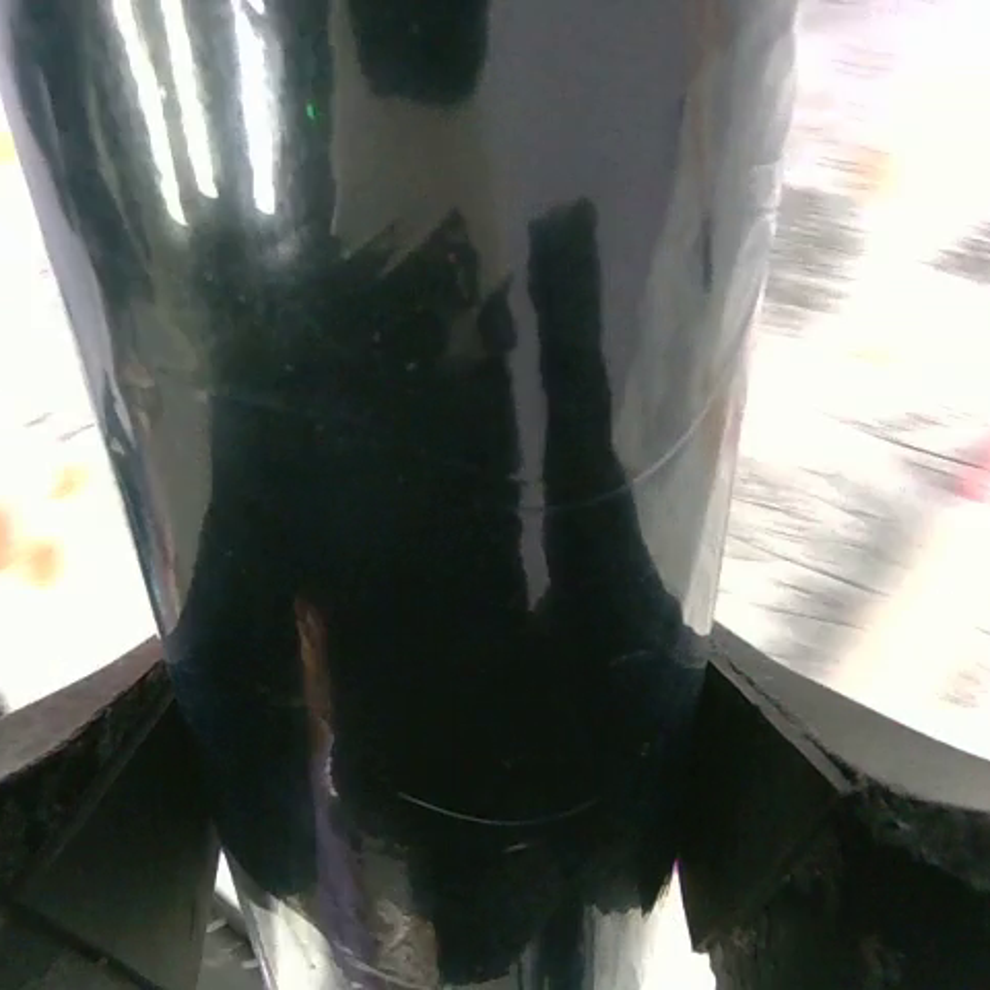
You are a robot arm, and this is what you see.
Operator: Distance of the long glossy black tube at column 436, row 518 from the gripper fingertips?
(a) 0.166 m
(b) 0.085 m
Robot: b
